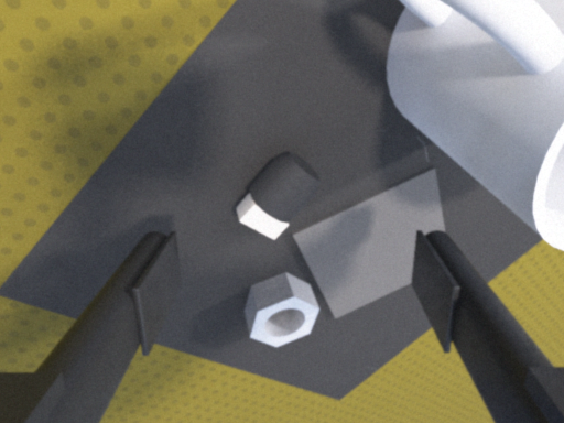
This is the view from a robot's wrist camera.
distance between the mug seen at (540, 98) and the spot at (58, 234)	170 mm
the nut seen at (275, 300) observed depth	202 mm
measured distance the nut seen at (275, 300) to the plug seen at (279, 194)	64 mm
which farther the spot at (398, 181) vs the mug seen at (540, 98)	the spot at (398, 181)
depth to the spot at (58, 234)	169 mm
